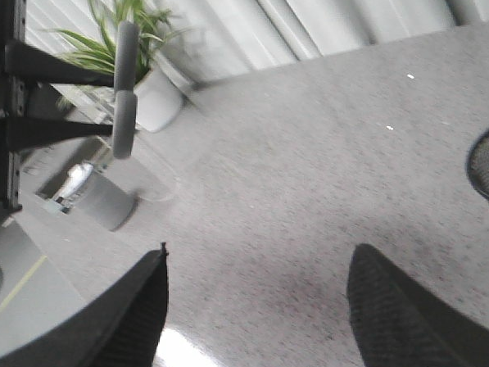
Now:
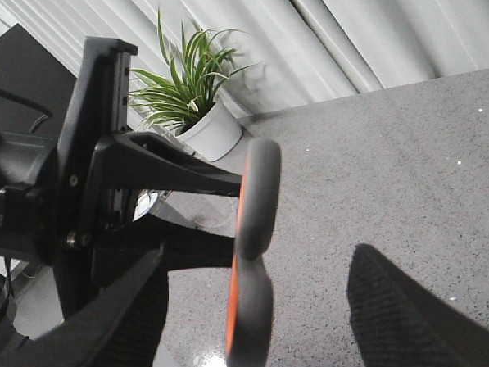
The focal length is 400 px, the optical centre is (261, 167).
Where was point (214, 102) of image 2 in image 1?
[151, 68]
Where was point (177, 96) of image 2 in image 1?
[109, 60]
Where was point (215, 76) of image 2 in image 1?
[150, 39]
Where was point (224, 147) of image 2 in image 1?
[165, 116]
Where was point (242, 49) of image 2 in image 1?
[179, 11]
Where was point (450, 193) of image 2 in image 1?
[380, 158]
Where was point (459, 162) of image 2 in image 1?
[389, 127]
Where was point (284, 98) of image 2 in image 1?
[225, 65]
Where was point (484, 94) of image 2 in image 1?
[415, 61]
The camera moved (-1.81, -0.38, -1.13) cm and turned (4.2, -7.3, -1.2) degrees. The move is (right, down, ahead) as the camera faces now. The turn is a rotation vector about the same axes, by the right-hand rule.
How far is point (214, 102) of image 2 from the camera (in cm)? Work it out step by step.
Match in image 1: (151, 68)
Lens distortion: small
Without the rotation = (151, 68) rotated by (-4.2, 7.3, 1.2) degrees = (207, 99)
Parallax in x = 207 - 214 = -7 px, too small to triangulate
Depth: about 116.4 cm
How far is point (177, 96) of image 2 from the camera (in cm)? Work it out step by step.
Match in image 1: (109, 60)
Lens distortion: small
Without the rotation = (109, 60) rotated by (-4.2, 7.3, 1.2) degrees = (169, 92)
Parallax in x = 169 - 177 = -8 px, too small to triangulate
Depth: about 114.2 cm
